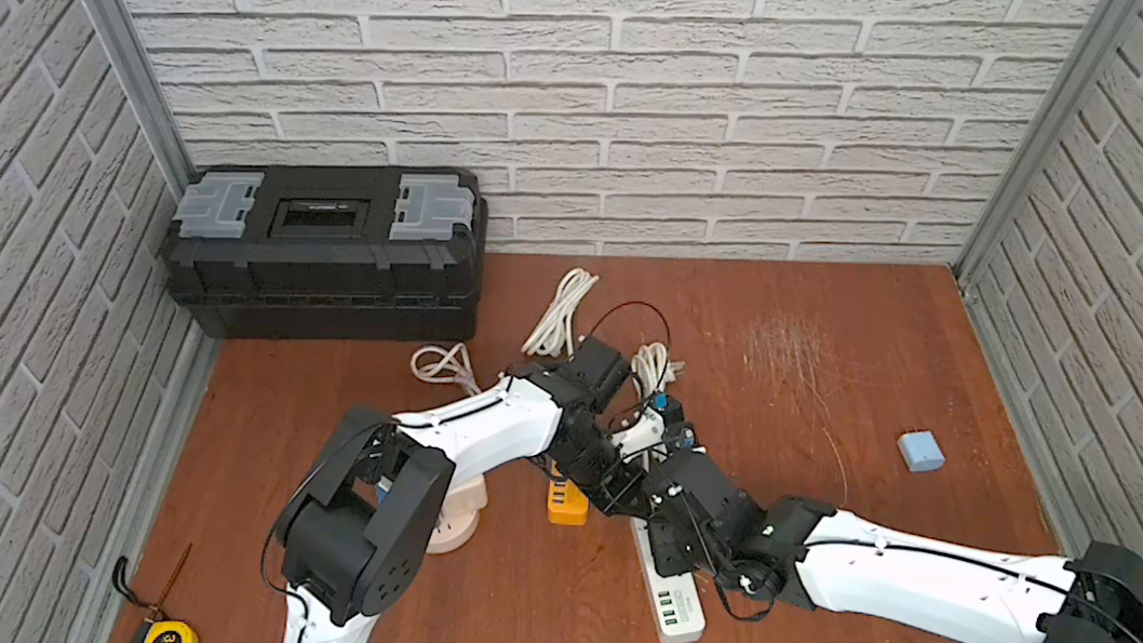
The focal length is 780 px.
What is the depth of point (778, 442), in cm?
103.4
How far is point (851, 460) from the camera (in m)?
1.016
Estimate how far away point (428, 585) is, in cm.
90.8
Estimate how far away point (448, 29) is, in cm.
97.7
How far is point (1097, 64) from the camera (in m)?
0.962
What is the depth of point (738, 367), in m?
1.115
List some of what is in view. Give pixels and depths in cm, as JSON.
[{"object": "black plastic toolbox", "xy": [249, 252], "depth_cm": 100.5}]
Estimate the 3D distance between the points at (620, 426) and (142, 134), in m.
0.746
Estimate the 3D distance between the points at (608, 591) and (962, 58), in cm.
80.2
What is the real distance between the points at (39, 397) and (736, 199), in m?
0.935
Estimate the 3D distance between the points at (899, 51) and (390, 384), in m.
0.797
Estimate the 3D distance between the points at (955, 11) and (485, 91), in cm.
59.2
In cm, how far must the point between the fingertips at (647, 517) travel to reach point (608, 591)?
9.7
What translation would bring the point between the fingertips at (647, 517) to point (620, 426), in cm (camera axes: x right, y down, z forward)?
-3.8, -11.5, -6.8
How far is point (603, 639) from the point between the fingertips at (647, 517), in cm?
14.6
